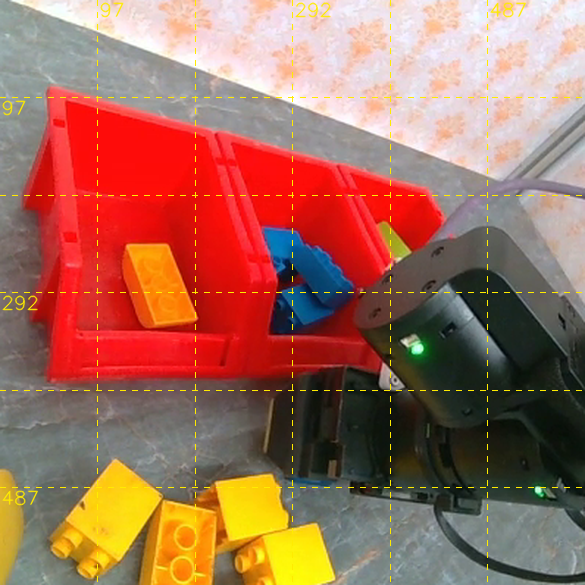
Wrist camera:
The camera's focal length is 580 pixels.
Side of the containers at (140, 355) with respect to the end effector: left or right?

Left.

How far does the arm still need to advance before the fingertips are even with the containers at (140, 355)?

20.7 cm.

